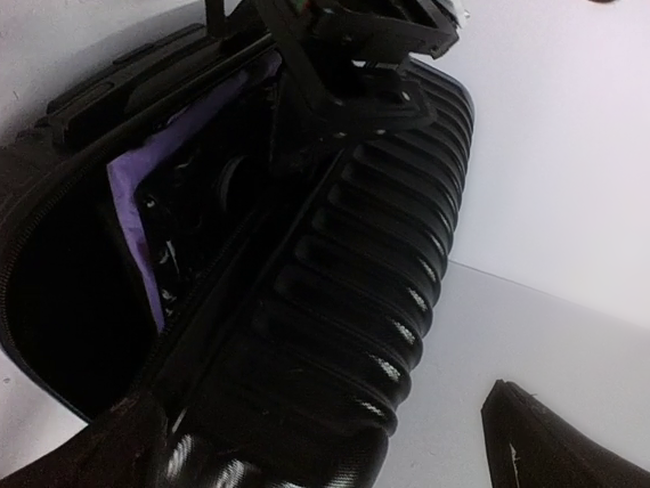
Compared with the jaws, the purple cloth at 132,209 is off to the left.
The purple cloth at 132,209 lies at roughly 247 millimetres from the camera.
